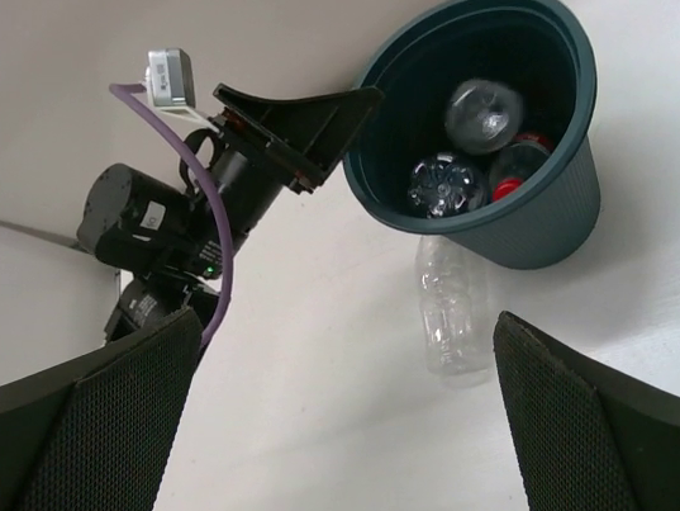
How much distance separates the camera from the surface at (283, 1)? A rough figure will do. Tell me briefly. I'd say 701 millimetres.
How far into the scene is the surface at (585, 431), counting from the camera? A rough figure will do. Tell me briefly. Around 85 millimetres.
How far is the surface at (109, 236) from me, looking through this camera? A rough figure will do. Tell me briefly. Approximately 354 millimetres.
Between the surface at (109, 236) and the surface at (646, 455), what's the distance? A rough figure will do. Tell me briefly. The distance is about 356 millimetres.
